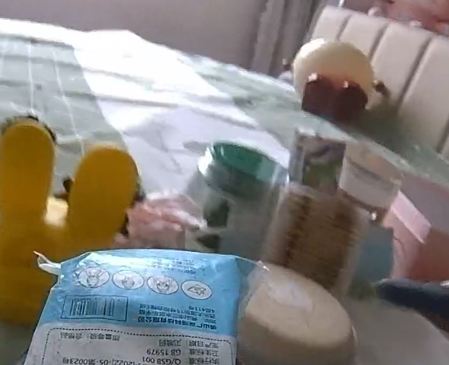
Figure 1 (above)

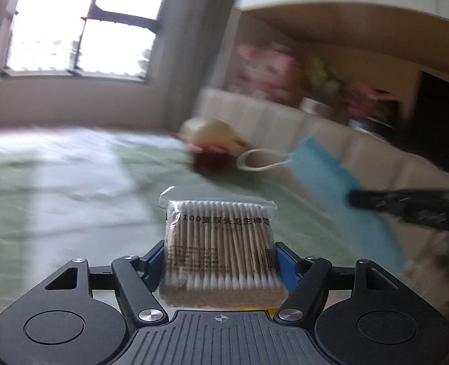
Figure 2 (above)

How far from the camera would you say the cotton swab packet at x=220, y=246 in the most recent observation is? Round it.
13 centimeters.
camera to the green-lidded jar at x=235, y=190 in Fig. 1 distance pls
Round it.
35 centimeters.
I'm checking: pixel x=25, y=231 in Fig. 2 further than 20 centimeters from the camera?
Yep.
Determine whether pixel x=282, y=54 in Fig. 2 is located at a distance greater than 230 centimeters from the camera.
Nope.
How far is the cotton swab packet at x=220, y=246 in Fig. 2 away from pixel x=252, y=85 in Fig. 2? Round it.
136 centimeters.
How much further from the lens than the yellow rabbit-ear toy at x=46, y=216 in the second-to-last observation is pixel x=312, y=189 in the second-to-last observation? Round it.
11 centimeters.
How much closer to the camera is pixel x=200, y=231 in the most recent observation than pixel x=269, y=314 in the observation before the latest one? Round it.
10 centimeters.
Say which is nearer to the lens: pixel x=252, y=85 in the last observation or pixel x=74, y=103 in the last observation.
Pixel x=252, y=85 in the last observation.
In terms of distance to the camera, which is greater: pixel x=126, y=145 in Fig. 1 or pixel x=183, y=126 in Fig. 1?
Pixel x=183, y=126 in Fig. 1.
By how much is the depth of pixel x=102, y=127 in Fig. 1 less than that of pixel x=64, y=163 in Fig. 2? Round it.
12 centimeters.
